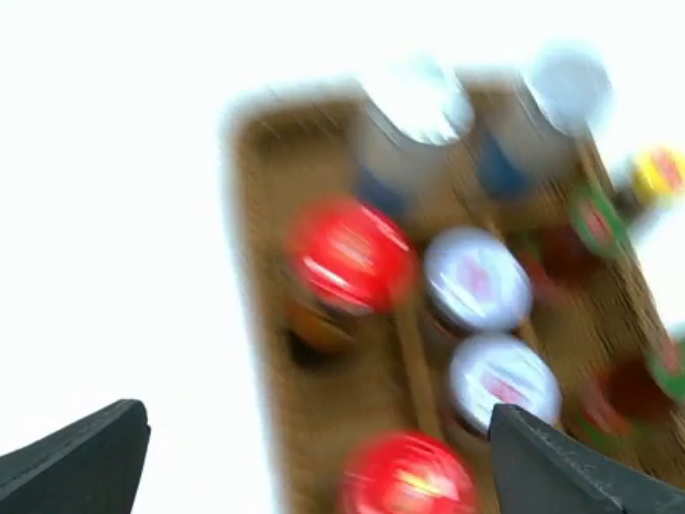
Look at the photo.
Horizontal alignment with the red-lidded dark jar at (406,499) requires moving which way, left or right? right
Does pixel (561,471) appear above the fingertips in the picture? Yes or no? no
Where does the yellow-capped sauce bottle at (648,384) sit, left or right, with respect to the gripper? right
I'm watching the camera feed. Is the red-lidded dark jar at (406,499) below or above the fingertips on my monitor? below
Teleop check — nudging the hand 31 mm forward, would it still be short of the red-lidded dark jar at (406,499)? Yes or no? yes
